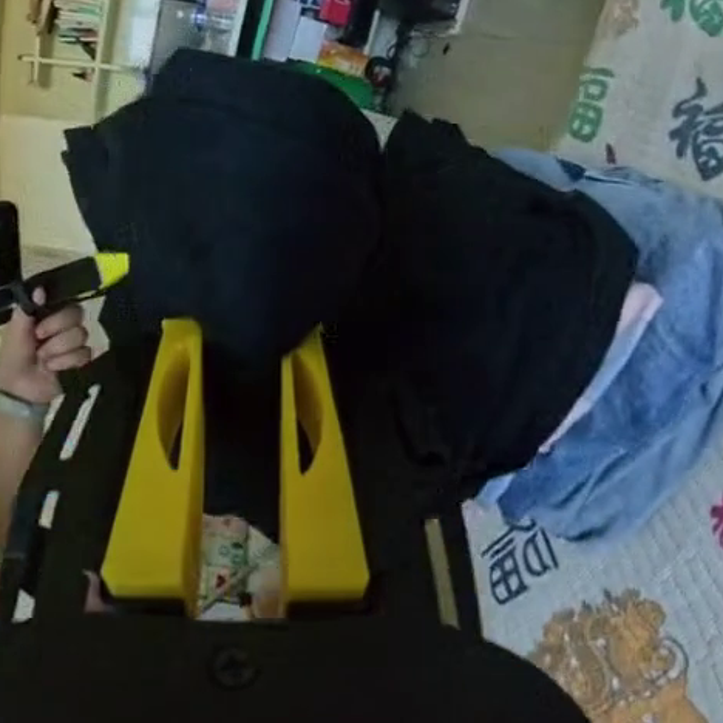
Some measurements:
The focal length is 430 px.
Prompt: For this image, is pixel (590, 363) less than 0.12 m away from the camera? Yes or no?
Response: no

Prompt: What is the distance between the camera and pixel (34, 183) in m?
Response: 1.77 m

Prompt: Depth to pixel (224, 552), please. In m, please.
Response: 1.27 m

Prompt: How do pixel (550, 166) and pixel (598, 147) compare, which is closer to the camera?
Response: pixel (550, 166)

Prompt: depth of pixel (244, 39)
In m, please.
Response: 1.31 m

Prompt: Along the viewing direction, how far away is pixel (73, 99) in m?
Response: 1.57 m

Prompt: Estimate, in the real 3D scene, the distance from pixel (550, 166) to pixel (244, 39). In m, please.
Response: 1.55 m

